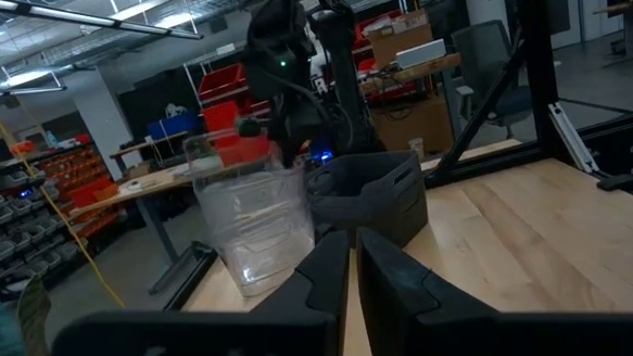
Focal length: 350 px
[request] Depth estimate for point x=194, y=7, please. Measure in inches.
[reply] ~189.7 in
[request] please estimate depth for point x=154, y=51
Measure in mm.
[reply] ~5097 mm
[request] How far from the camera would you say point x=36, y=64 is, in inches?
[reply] ~193.3 in
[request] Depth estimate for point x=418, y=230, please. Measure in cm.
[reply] ~58.9 cm
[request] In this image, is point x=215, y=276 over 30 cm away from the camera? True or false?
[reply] True
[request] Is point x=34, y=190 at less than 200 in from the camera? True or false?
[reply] True
